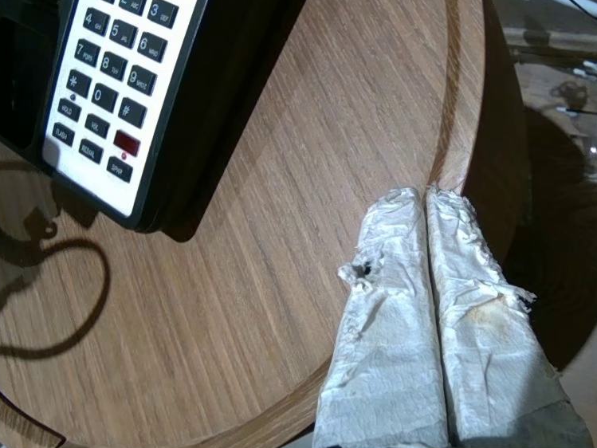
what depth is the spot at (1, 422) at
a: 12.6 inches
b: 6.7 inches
a
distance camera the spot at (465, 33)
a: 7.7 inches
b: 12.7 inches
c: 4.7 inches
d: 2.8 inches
a
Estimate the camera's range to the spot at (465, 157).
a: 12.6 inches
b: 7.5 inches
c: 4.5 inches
b
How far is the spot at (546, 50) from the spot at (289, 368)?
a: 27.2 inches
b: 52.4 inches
a
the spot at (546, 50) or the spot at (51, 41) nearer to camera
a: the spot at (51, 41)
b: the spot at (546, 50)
a
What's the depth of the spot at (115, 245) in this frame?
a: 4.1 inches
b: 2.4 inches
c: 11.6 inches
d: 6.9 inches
c
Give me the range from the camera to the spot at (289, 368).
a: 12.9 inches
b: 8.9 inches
b
